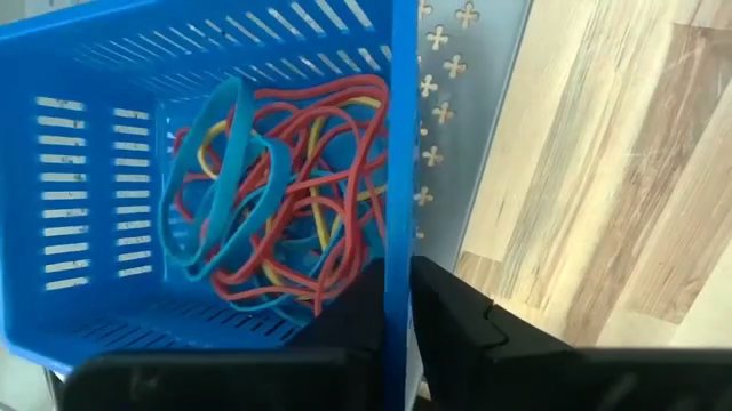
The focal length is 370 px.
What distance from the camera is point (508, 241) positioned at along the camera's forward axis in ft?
0.953

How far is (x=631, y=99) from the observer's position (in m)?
0.239

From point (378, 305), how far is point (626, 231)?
261mm

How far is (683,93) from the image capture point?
0.754ft

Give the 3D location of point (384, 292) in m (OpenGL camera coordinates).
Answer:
(0.004, -0.018, -0.081)

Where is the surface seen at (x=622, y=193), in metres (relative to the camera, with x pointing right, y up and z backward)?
(0.177, 0.011, -0.256)

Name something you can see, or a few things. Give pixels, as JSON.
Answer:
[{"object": "blue bin", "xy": [230, 171]}]

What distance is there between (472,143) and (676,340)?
0.690ft

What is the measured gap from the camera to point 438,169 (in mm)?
291

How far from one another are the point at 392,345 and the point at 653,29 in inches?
10.42

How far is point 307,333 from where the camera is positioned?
0.205 feet

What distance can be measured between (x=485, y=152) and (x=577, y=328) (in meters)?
0.159

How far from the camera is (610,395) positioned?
0.036 m

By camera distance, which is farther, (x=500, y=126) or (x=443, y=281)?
(x=500, y=126)

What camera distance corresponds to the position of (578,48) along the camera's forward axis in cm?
24.1

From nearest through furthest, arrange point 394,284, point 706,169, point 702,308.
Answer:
1. point 394,284
2. point 706,169
3. point 702,308

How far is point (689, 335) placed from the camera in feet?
0.879
